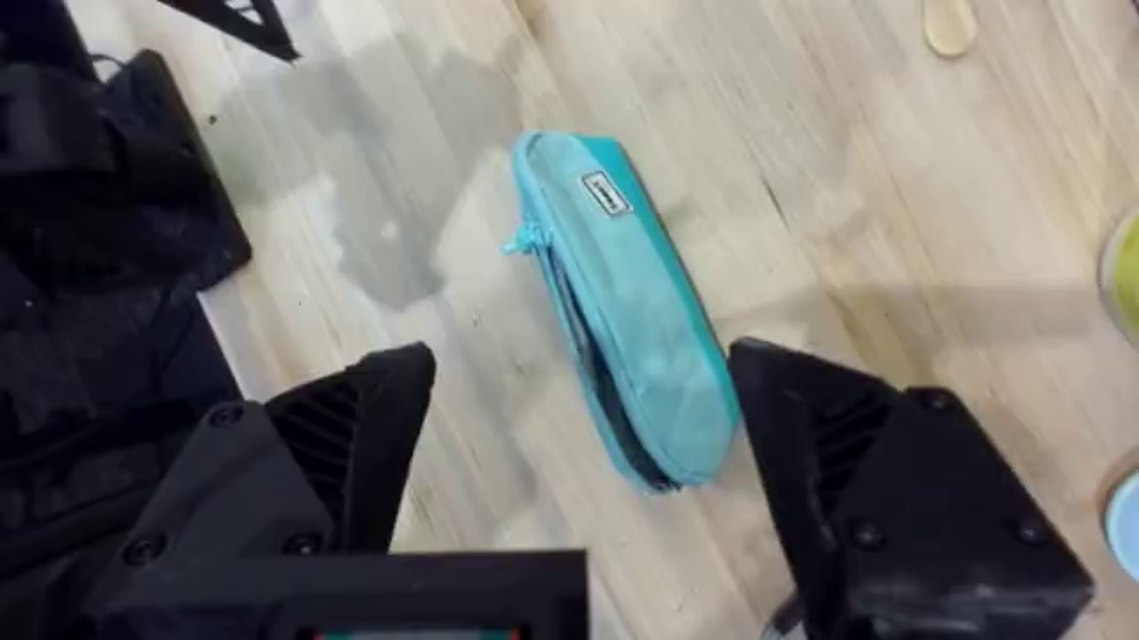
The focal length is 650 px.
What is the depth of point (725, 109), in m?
0.418
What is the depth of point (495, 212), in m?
0.470
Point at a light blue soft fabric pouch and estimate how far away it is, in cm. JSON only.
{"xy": [591, 232], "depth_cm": 37.4}
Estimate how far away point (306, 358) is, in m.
0.528
